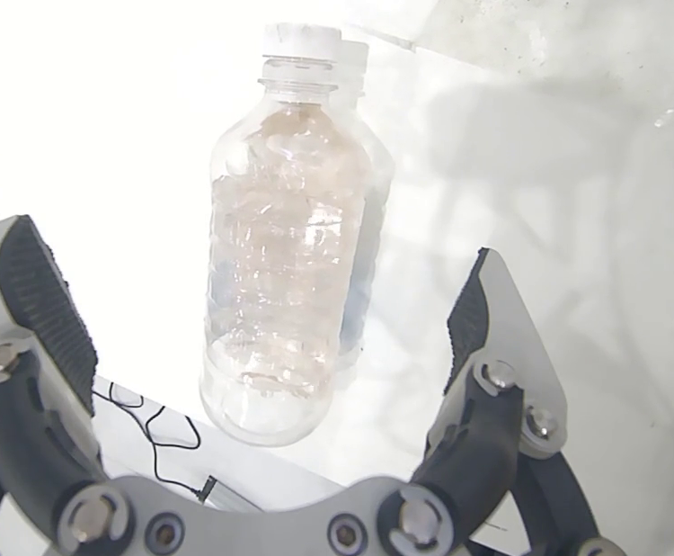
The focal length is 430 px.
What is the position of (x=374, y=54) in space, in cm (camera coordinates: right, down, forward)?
(1.7, -9.5, 17.9)

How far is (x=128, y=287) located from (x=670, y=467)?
0.305 m

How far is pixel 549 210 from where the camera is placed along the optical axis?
19.0 cm

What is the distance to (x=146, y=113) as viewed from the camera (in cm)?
21.3

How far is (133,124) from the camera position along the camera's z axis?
21.7cm

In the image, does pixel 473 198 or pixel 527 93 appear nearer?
pixel 527 93

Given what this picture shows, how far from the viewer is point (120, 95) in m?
0.212

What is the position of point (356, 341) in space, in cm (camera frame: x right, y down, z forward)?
(1.0, 3.3, 23.9)

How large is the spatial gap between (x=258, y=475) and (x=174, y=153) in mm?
1212

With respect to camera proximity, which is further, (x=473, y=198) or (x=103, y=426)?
(x=103, y=426)

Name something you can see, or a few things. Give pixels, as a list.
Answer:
- clear plastic bottle (281, 221)

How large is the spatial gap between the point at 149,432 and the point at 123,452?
0.169 metres

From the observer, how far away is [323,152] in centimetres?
16.9

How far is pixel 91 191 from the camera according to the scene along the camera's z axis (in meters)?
0.243

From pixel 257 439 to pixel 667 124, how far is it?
205 millimetres

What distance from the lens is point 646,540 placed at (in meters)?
0.246

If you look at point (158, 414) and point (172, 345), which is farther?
point (158, 414)

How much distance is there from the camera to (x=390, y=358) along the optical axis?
23.8 cm
